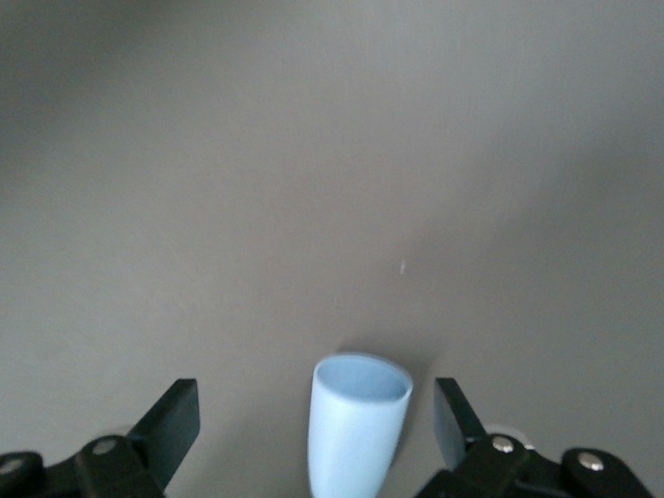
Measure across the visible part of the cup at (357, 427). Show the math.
Physical size ≈ 6.9 cm
Endpoints: (308, 423), (400, 431)
Apparent size = √((400 - 308)² + (431 - 423)²) = 92 px
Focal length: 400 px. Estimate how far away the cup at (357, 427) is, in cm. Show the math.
Depth = focal length · physical size / apparent size = 400 · 6.9 / 92 = 30.0 cm
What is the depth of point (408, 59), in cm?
33.3
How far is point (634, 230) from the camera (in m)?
0.347
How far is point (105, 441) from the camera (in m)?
0.106
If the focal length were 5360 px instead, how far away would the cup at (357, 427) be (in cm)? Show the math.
Depth = focal length · physical size / apparent size = 5360 · 6.9 / 92 = 402.0 cm
